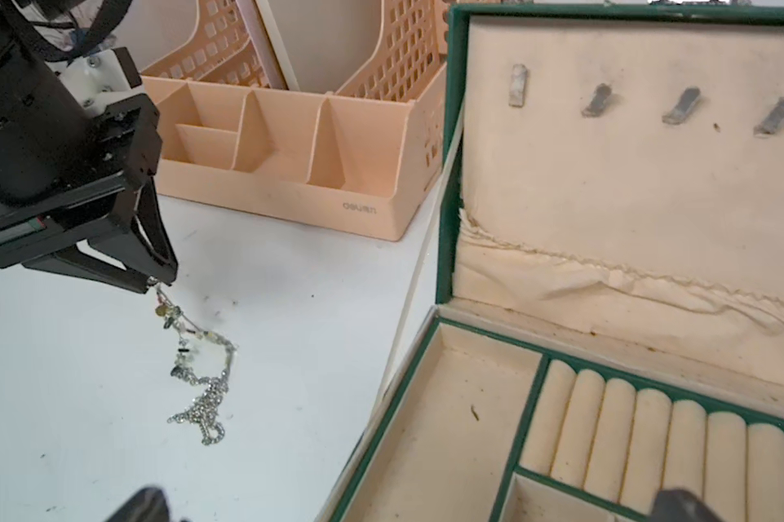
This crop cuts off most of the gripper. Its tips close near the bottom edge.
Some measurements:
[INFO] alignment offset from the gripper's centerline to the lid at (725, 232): 0.160 m right, 0.047 m down
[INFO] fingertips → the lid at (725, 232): 0.245 m
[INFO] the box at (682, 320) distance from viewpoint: 0.289 m
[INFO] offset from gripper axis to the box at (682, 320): 0.146 m right, 0.093 m down
